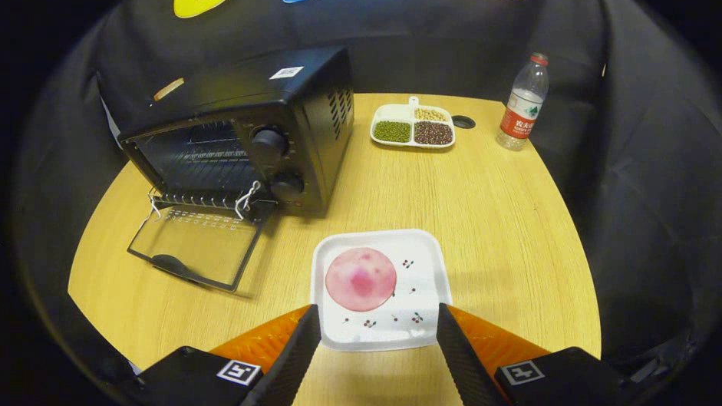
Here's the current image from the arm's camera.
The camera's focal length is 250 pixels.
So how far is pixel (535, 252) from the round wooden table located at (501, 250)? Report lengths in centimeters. 5.2
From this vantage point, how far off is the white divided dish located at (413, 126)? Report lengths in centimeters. 44.1
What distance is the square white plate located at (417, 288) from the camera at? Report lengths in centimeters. 24.4
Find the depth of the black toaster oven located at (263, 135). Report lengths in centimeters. 21.8
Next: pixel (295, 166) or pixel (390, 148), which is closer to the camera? pixel (295, 166)
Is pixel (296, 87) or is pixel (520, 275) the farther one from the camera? pixel (520, 275)
